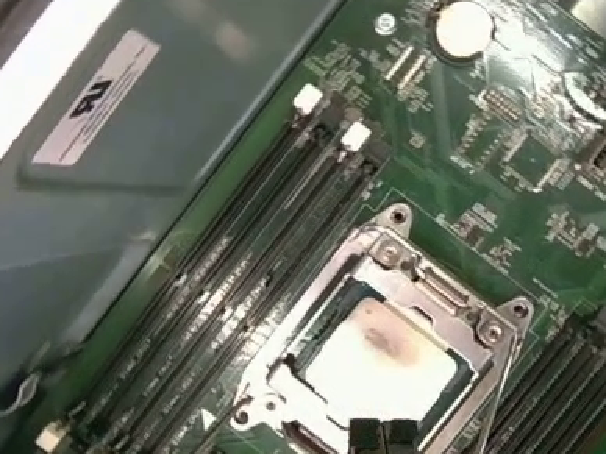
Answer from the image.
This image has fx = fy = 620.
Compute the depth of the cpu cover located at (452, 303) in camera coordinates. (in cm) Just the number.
21.7
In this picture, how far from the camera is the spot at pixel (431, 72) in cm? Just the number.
22.0
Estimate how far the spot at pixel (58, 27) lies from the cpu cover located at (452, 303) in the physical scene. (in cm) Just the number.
17.0
